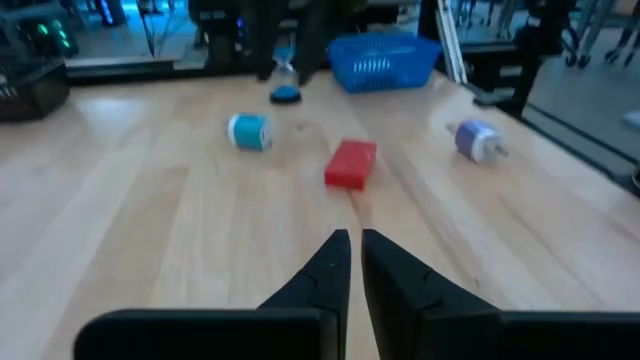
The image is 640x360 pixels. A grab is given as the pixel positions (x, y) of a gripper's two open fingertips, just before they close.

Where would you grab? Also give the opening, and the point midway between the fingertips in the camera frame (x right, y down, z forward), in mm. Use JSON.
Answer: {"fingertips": [[323, 162], [382, 170]], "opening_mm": 56, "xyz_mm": [28, -16, 302]}

